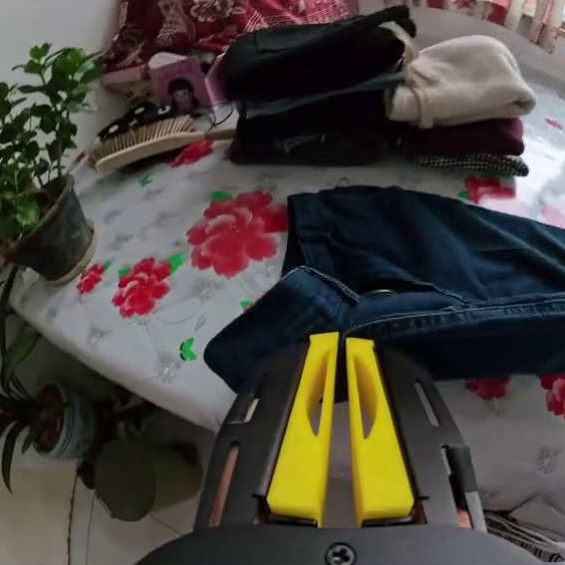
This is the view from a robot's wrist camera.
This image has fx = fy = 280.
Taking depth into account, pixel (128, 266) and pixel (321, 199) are 40.8 cm apart.
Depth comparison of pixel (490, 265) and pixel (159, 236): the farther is pixel (159, 236).
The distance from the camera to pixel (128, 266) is 56.4 cm.
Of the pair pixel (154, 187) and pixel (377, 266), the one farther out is pixel (154, 187).
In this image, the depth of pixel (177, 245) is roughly 56.0 cm.
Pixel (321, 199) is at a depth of 50.1 cm.
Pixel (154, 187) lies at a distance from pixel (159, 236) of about 20.1 cm.
